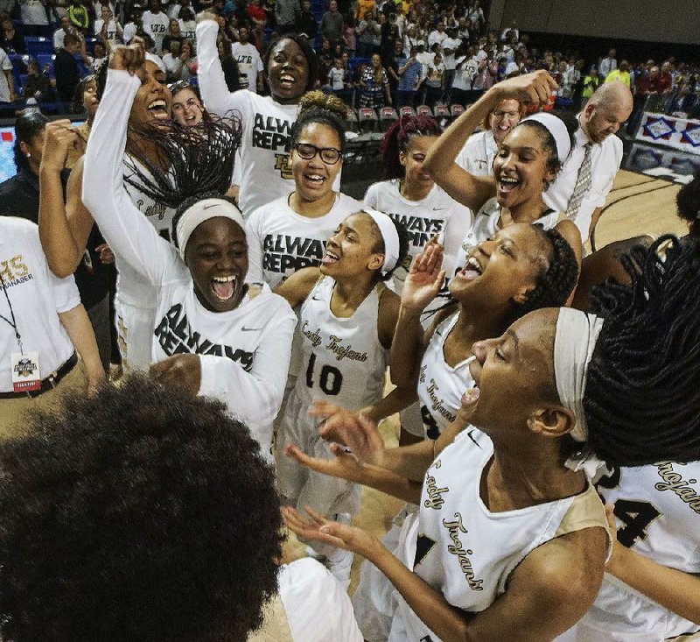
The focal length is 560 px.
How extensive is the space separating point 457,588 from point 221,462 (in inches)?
33.2

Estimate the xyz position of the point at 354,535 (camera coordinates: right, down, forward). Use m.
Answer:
(0.01, 0.54, 1.41)

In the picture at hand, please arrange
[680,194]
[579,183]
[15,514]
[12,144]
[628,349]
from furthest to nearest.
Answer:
[12,144]
[579,183]
[680,194]
[628,349]
[15,514]

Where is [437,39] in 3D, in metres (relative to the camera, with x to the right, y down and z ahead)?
(1.97, -6.36, 12.65)

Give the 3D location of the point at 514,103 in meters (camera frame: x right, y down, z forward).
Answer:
(1.06, -1.39, 3.58)

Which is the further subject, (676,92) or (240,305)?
(676,92)

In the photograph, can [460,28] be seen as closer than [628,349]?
No

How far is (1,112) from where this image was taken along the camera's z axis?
6629 mm

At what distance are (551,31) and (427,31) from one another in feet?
22.6

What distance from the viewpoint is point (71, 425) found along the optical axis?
0.75 metres

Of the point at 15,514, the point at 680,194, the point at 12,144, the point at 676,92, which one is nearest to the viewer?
the point at 15,514

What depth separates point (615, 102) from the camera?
3469 millimetres

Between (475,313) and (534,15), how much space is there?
63.9 feet

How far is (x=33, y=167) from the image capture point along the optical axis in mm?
2564

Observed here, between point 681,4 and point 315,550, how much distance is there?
19.3 metres

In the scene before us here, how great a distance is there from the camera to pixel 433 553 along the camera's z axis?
1453mm

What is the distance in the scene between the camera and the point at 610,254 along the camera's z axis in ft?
7.13

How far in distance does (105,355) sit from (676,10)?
19.0 meters

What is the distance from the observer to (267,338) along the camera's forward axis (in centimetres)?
185

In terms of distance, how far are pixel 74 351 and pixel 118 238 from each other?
525 mm

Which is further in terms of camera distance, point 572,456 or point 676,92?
point 676,92

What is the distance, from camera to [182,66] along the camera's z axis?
786 centimetres

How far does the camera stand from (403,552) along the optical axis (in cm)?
170
